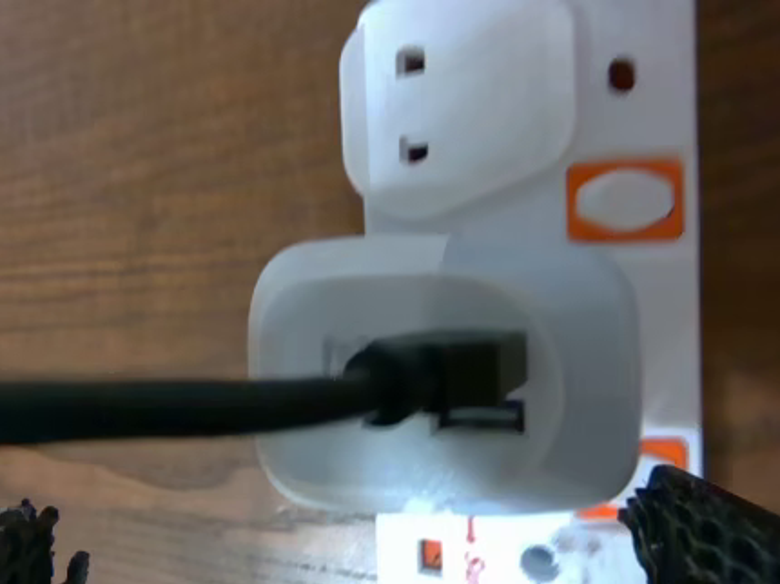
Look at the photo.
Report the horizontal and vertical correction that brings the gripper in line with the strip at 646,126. Right 2.4 inches / up 2.3 inches.
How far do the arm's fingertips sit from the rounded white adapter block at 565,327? 2.0 inches.
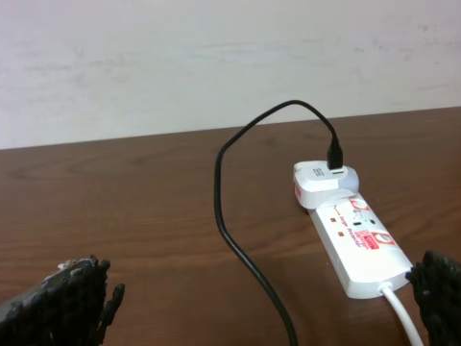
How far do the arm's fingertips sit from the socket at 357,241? 9.2 inches.
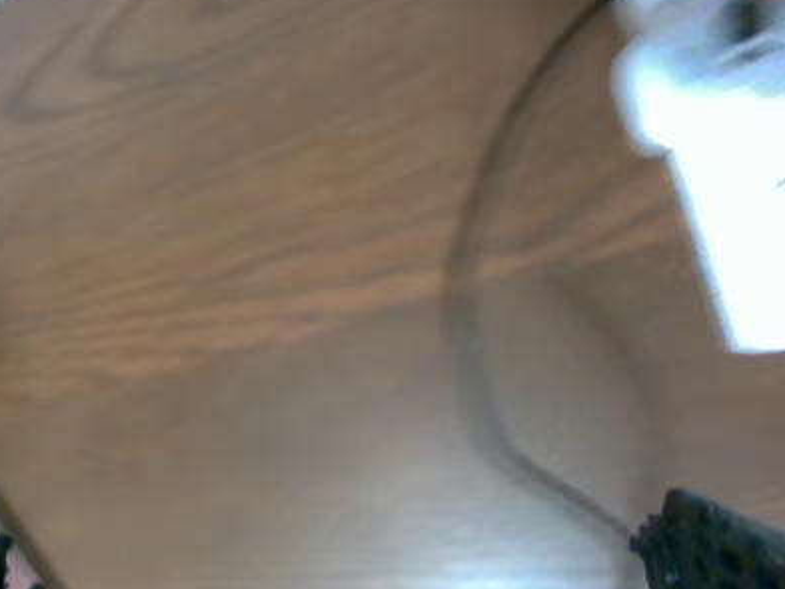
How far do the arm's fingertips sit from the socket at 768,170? 12.0 inches.
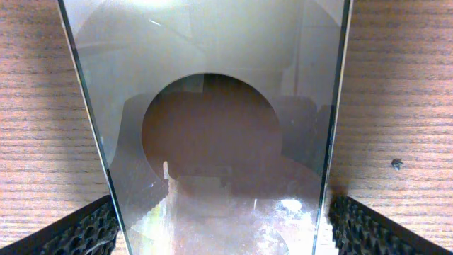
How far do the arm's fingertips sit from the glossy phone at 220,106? 1.9 inches.
